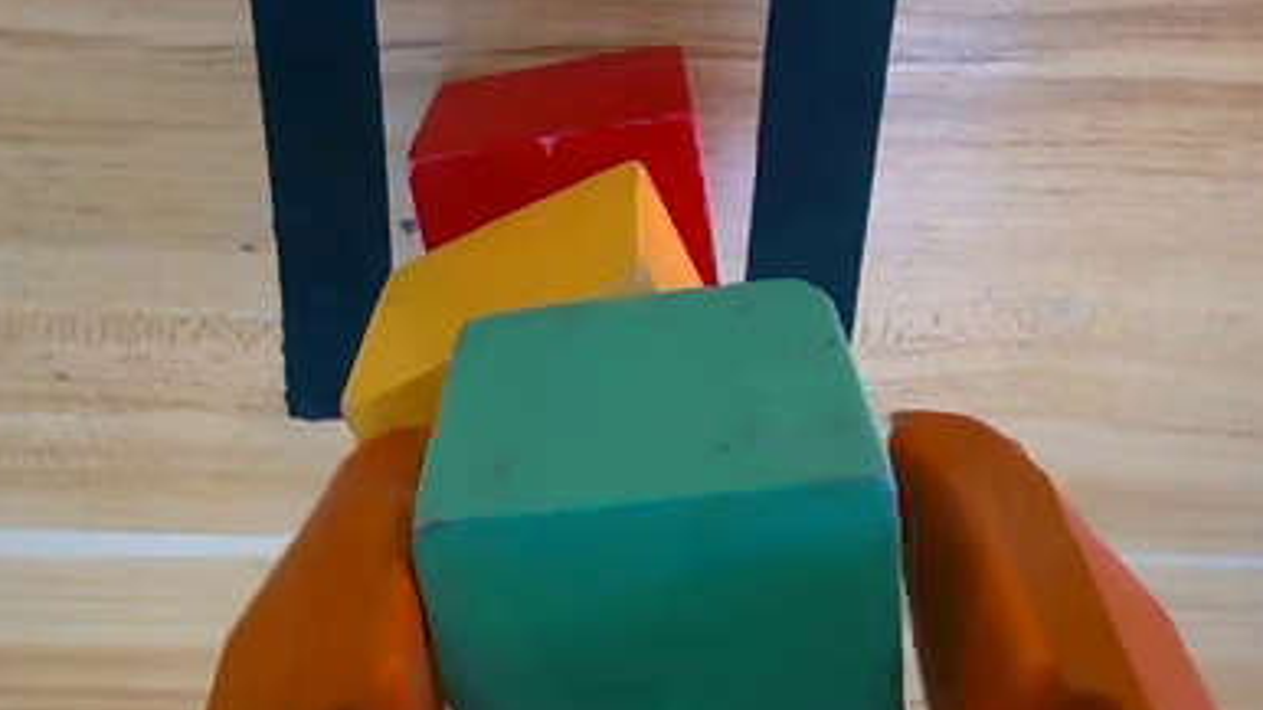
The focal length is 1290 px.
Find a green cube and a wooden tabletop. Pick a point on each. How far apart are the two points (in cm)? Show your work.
Green cube: pixel (665, 534), depth: about 11.0 cm
Wooden tabletop: pixel (1254, 57), depth: about 20.6 cm
Gap in the image plane: about 12.0 cm
Depth gap = 20.6 - 11.0 = 9.6 cm
Distance = sqrt(gap in the image plane^2 + depth gap^2) = sqrt(12.0^2 + 9.6^2) = 15.4 cm
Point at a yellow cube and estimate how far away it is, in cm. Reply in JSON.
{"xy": [518, 286], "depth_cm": 14.2}
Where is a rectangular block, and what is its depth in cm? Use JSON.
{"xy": [567, 135], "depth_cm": 17.2}
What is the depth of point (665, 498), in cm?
10.9
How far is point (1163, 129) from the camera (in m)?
0.21
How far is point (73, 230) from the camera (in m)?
0.22
